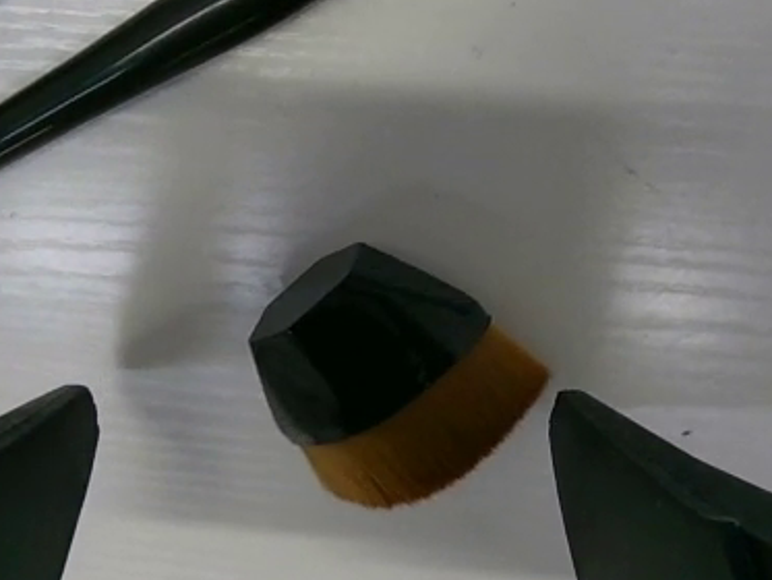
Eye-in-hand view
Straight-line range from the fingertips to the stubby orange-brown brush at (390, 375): 25mm.
